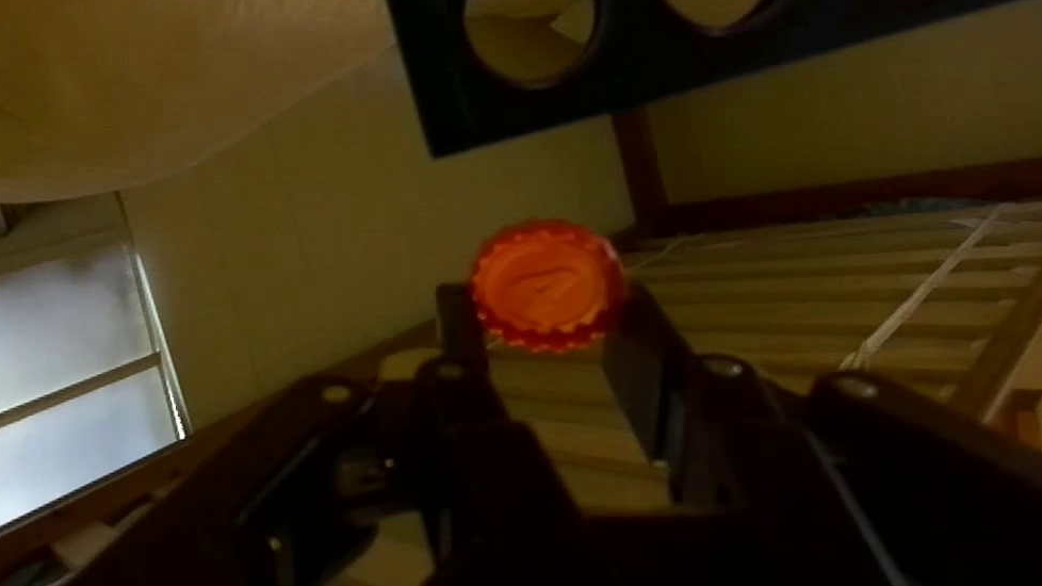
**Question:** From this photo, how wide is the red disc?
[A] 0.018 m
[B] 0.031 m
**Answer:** B

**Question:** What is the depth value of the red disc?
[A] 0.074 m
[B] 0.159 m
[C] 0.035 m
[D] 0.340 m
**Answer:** B

